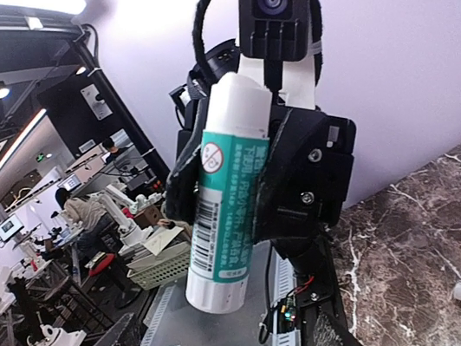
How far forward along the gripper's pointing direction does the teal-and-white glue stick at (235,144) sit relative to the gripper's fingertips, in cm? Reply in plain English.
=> Along where the gripper points, the separation between its tips and the teal-and-white glue stick is 2.7 centimeters.
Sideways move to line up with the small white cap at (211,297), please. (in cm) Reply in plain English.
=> To be in line with the small white cap at (211,297), the fingertips should slide 0.6 centimeters left.
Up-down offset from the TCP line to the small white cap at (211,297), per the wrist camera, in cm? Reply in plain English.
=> Seen from the wrist camera, the small white cap at (211,297) sits off the gripper axis vertically, at 0.4 centimeters up.
